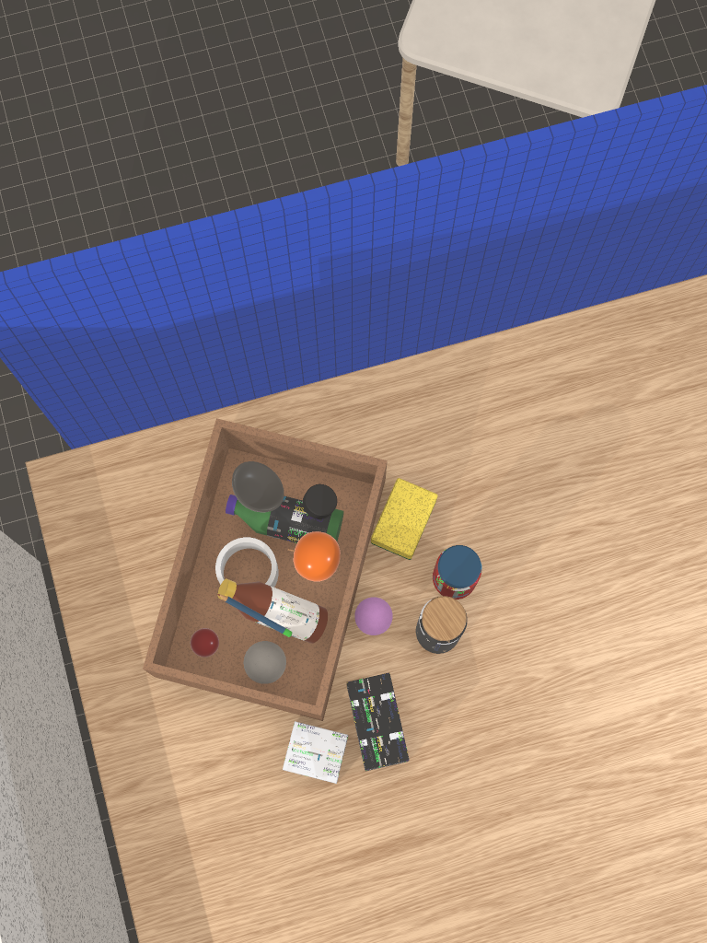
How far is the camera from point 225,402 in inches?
107.05

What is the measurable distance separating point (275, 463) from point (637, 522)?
56.6 cm

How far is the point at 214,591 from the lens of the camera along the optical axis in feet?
6.61

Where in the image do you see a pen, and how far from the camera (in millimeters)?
(256, 615), 1898 millimeters

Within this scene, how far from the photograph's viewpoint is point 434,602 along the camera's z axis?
1863 millimetres

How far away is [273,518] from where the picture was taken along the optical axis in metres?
1.98

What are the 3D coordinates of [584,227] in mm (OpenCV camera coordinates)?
(409, -434, 2357)

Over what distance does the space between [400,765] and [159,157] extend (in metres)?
1.60

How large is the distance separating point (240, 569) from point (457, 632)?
14.45 inches

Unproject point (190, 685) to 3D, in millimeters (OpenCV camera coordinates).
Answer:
(-241, 316, 1961)

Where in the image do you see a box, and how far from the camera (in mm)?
(315,752), 1930 mm

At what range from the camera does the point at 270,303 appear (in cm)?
228.0

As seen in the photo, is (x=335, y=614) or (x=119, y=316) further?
(x=119, y=316)

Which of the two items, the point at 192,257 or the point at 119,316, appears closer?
the point at 192,257

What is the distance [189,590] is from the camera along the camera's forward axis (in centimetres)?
201.5

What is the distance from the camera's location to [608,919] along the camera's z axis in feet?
6.24

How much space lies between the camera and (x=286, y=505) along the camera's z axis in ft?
6.51

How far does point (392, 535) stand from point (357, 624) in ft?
0.47
